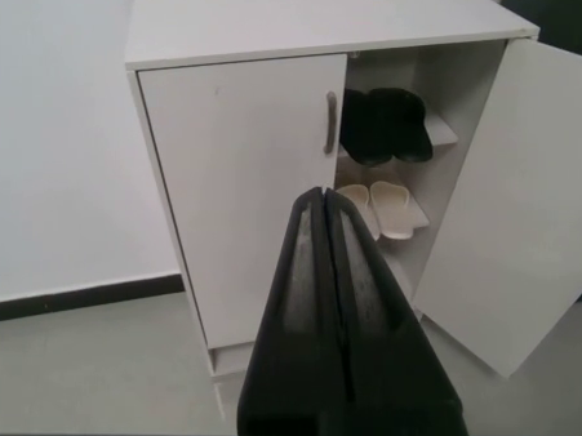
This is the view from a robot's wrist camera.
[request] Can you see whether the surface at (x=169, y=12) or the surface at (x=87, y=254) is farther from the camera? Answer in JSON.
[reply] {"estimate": "surface at (x=87, y=254)"}
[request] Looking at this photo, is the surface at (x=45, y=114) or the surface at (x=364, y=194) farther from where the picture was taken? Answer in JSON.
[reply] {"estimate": "surface at (x=364, y=194)"}
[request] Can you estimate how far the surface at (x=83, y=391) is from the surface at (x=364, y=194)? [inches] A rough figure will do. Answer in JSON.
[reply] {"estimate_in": 36}
